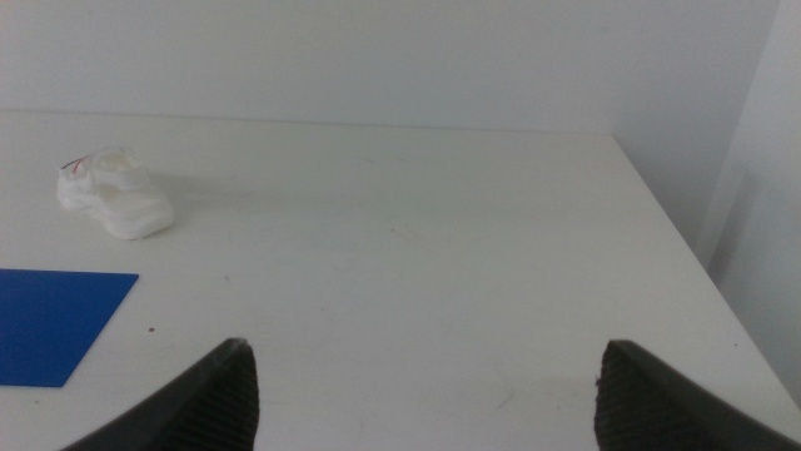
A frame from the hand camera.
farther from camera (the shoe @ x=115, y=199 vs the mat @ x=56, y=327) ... the shoe
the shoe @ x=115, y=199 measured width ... 5.2 centimeters
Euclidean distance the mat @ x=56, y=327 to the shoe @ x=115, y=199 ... 12.6 centimeters
